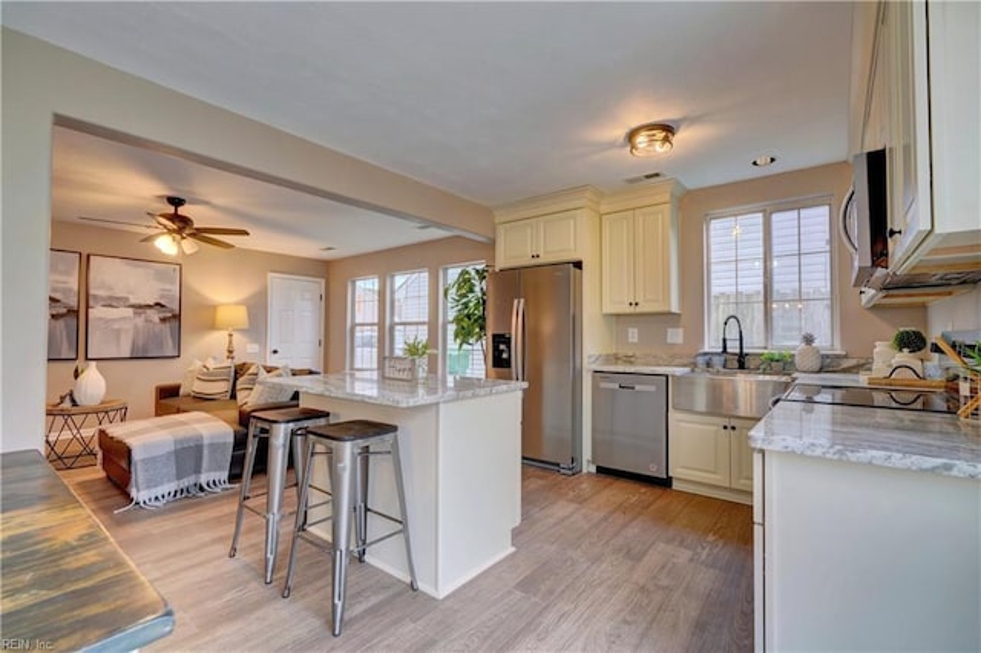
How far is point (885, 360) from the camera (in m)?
2.65
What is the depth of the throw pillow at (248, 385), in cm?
428.5
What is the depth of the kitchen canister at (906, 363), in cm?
234.2
